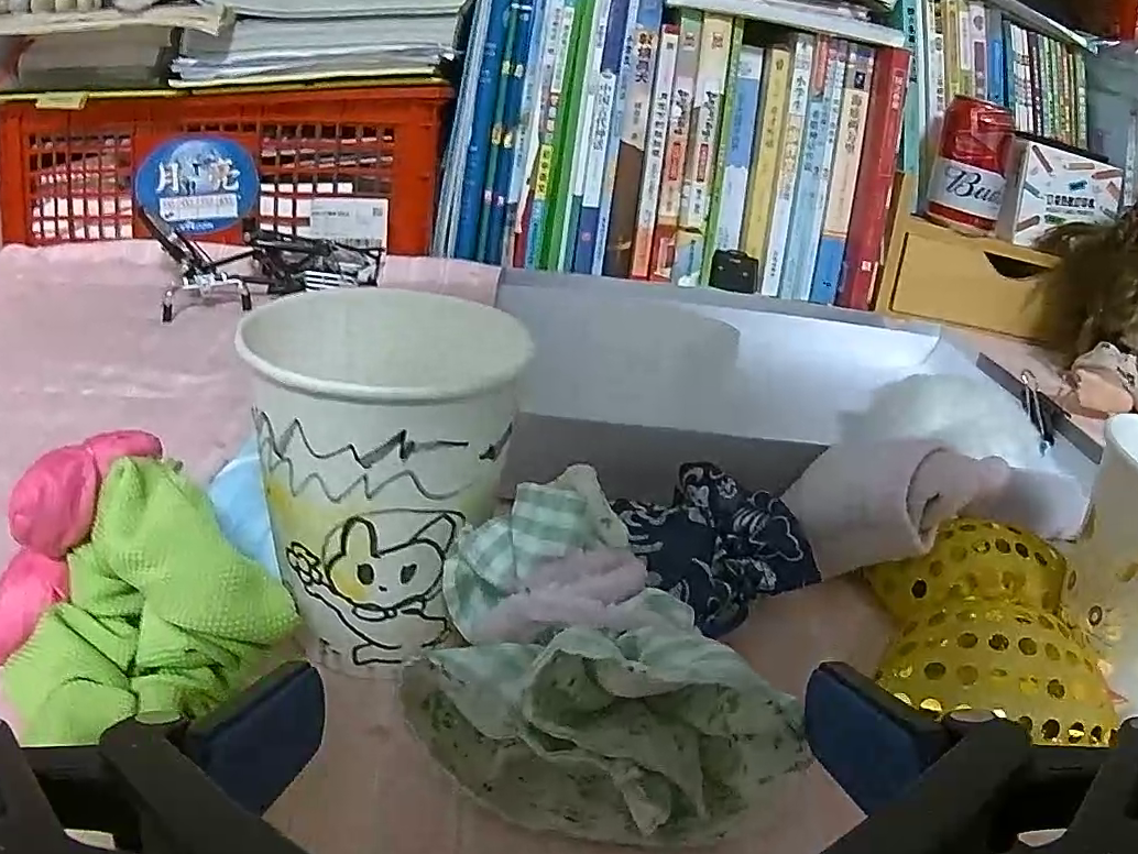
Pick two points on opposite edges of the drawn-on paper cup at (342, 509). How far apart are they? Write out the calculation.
True span ≈ 10.0 cm
Opposite edges: (311, 634), (398, 289)
Span in the image = √((398 - 311)² + (634 - 289)²) = 356 px
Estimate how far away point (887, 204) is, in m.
0.620
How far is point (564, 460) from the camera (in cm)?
29.2
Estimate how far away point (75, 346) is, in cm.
39.4
